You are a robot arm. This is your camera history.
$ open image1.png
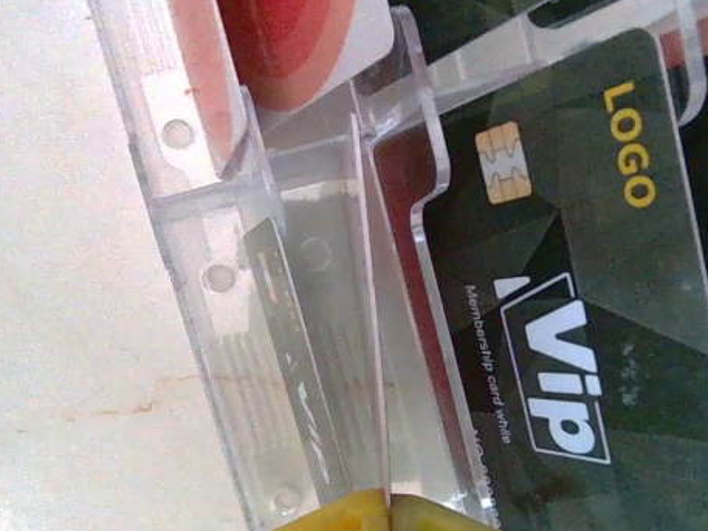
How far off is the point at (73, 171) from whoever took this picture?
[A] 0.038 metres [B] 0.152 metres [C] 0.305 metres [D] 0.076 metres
B
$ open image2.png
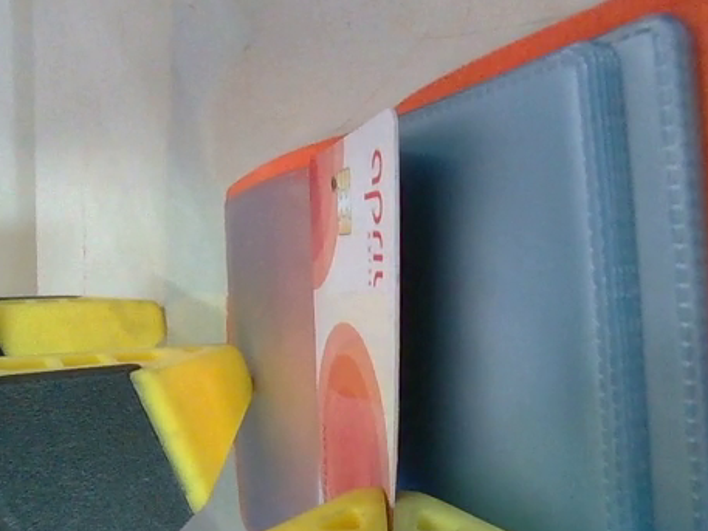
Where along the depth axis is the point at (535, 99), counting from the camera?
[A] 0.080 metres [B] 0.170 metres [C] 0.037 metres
A
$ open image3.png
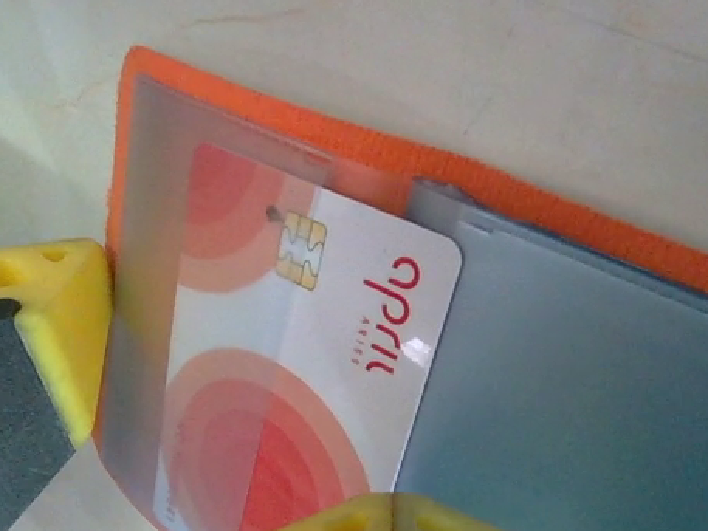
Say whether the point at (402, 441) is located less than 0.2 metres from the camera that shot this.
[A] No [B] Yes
B
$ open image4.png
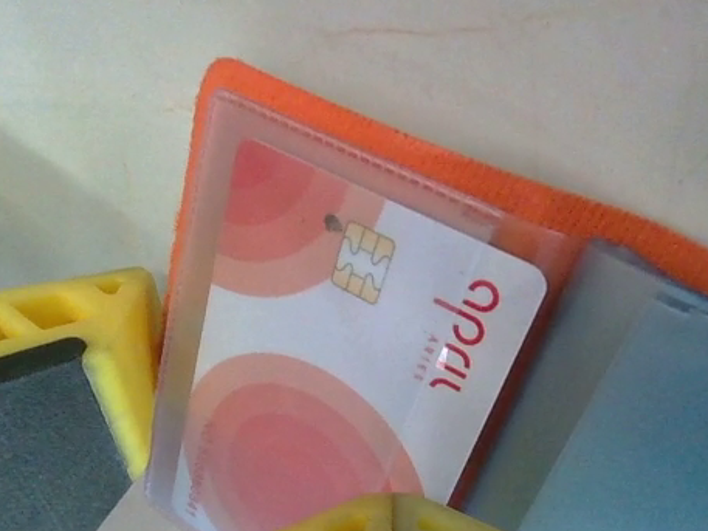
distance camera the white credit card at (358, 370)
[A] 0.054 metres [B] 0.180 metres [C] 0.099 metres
C
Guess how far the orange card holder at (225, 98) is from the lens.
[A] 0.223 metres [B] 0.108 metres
B
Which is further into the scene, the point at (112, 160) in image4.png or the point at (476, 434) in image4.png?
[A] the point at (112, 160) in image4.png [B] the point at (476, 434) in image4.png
A
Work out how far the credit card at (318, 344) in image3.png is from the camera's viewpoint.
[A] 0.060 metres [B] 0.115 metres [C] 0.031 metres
B
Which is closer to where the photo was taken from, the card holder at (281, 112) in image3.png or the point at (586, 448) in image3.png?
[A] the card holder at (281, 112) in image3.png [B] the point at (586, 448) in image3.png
B
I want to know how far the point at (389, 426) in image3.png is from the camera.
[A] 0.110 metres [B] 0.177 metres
A
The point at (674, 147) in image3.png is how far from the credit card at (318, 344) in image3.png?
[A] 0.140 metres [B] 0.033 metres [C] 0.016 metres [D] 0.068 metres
D
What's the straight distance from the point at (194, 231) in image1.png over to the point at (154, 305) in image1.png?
0.021 metres
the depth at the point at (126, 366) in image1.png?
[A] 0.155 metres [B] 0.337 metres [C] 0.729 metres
A
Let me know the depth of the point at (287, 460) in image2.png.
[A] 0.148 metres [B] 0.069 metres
A
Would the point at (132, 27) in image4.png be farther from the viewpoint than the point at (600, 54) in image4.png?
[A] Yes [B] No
A
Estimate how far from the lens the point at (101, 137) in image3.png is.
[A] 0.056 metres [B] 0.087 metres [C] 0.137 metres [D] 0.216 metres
C
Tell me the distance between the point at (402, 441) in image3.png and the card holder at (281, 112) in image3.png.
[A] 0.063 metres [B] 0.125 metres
A
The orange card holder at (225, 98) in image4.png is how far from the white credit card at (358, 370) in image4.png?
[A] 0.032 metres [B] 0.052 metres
B
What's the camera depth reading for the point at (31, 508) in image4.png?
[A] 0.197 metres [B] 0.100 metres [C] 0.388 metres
B
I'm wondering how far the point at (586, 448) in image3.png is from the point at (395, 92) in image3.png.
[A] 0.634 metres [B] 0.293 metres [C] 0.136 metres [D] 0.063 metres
D
